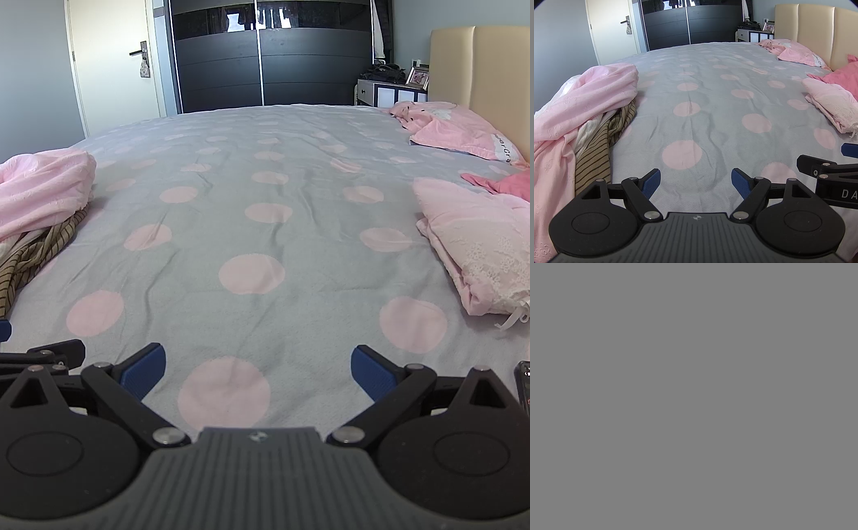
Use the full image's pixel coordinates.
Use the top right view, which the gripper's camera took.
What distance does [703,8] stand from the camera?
1.712 meters

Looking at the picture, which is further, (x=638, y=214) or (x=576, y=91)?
(x=576, y=91)

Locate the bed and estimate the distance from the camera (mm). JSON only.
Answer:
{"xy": [716, 85], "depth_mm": 488}

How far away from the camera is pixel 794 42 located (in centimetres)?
95.1

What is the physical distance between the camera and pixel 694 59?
816mm

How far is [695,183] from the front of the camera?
225 millimetres

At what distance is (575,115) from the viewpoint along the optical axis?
9.27 inches

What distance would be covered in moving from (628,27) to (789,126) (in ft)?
8.489

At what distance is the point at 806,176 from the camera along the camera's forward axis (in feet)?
0.671

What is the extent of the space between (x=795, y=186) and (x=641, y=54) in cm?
156.1

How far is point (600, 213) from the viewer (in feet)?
0.172

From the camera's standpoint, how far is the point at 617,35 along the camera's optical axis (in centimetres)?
182.0

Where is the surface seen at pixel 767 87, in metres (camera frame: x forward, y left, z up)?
(0.461, -0.242, 0.166)

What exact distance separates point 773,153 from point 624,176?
0.889ft

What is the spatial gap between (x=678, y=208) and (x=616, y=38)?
106.57 inches

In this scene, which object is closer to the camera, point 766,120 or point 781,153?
point 781,153

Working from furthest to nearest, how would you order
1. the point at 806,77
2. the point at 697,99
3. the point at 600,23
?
the point at 600,23, the point at 806,77, the point at 697,99

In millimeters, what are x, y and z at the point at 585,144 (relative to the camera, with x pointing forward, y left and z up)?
(245, 226, -18)
